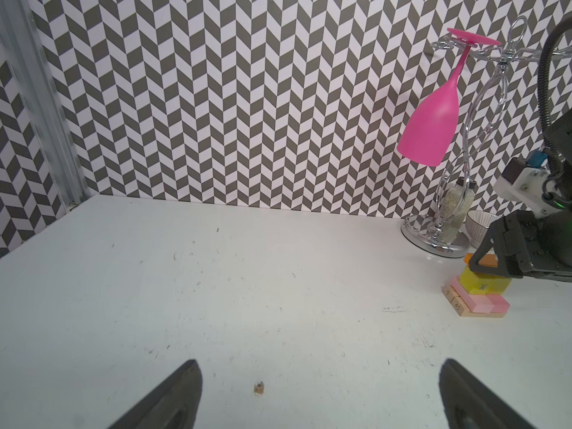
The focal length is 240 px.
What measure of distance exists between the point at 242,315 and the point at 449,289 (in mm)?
319

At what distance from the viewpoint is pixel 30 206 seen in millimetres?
482

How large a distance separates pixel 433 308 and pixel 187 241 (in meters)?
0.402

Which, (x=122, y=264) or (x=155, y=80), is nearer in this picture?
(x=122, y=264)

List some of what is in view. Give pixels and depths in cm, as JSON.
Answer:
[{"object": "tower", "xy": [477, 297], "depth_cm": 31.4}]

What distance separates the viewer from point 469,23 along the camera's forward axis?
0.464 meters

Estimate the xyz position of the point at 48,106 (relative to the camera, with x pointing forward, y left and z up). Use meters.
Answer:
(0.481, 0.392, 0.165)

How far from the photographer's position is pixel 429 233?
0.502 meters

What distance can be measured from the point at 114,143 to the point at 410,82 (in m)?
0.609

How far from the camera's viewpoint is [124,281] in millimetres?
332

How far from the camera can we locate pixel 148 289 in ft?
1.065

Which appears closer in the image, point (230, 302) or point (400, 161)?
point (230, 302)

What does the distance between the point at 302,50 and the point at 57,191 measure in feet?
1.753

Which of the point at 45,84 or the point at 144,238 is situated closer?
the point at 144,238

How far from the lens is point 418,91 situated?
513 millimetres

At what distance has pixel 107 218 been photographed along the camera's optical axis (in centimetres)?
45.8

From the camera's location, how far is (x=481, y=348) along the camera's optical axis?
27.3cm

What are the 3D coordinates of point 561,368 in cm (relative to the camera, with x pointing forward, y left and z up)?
(25.2, -35.8, -18.5)
